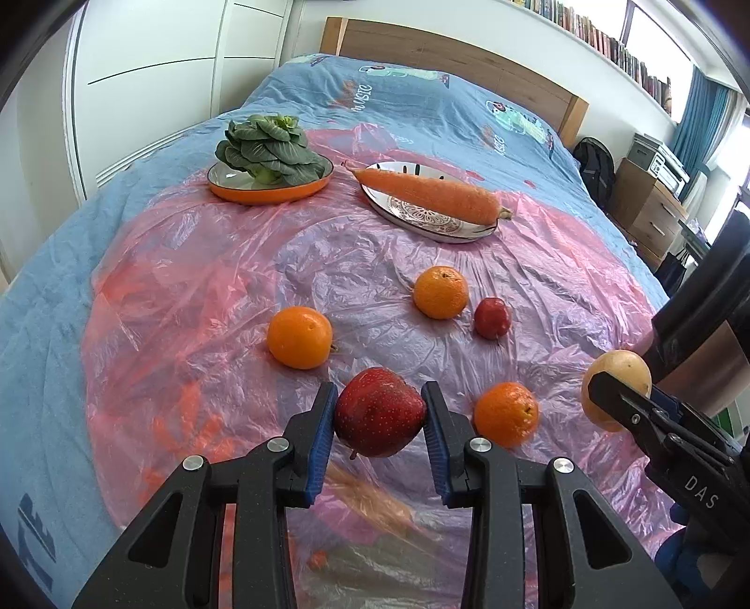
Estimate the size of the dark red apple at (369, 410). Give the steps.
True span ≈ 3.2 cm
Endpoints: (345, 386), (405, 446)
Apparent span = √((405 - 345)² + (446 - 386)²) = 85 px
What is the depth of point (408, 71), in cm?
83.6
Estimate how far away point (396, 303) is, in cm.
22.8
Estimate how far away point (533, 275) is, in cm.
29.2
